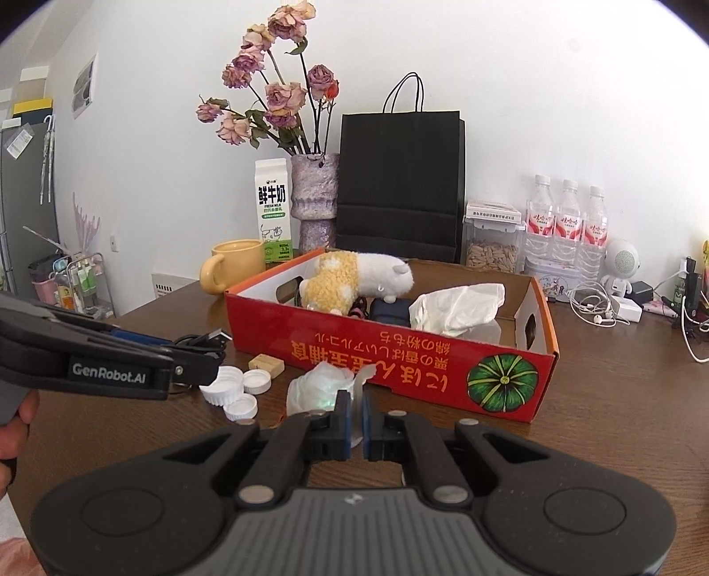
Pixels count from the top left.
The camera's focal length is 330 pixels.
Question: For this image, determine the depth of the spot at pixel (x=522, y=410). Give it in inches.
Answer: 9.7 inches

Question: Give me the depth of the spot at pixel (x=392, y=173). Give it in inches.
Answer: 23.3 inches

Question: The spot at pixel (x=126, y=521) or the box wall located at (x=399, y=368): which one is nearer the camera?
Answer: the spot at pixel (x=126, y=521)

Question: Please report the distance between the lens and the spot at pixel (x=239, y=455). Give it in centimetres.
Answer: 7.2 centimetres

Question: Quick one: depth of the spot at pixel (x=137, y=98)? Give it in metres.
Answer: 0.931 metres

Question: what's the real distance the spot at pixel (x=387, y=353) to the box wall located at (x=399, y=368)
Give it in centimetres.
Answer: 1.7 centimetres

